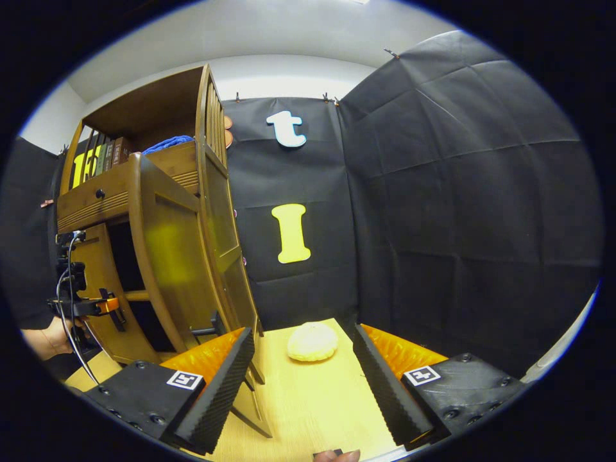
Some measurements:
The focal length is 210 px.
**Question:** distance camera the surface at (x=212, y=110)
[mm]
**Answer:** That's 521 mm.

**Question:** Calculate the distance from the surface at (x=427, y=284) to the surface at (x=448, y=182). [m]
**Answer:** approx 0.465 m

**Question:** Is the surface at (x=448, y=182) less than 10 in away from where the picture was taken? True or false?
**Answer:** false

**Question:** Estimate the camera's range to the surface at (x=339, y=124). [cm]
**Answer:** Roughly 115.1 cm.

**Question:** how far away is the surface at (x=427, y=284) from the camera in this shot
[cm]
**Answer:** Its depth is about 72.7 cm.

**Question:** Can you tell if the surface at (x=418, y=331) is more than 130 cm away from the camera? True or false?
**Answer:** false

